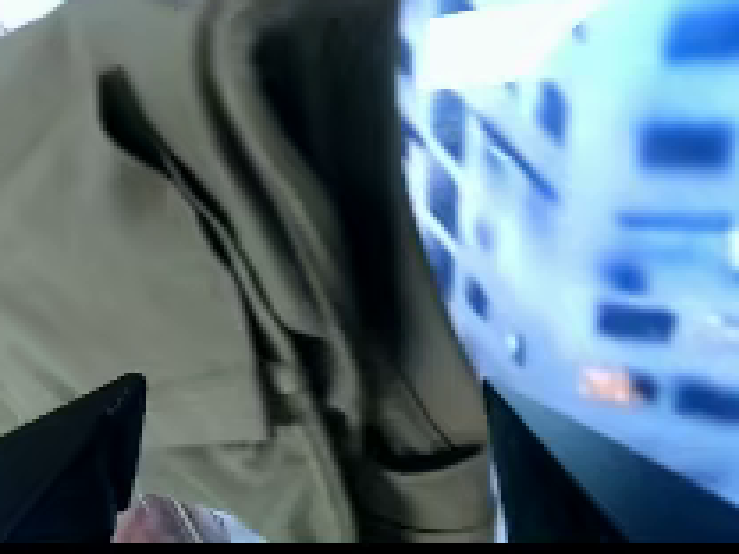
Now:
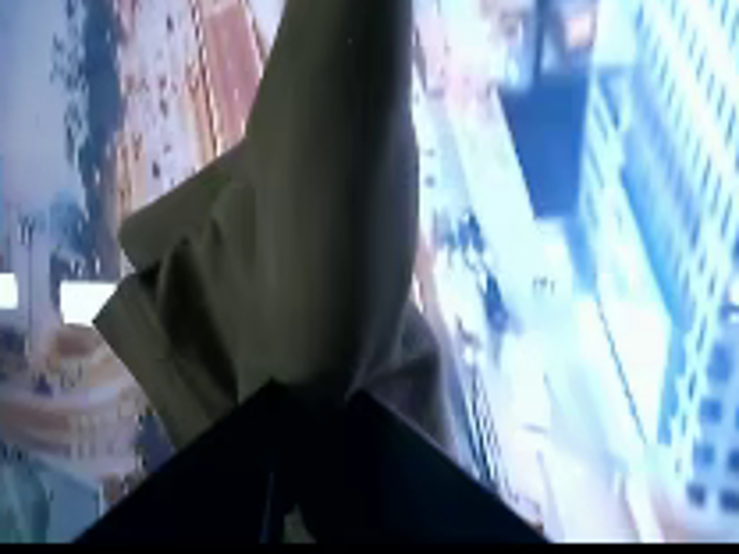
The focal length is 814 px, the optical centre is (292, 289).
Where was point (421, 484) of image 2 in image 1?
on the gripper
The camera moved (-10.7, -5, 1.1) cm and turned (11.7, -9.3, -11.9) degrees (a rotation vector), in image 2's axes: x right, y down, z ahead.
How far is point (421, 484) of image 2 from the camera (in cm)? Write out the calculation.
In image 1: it moves with the camera, so can't triangulate
Depth ≈ 11.3 cm
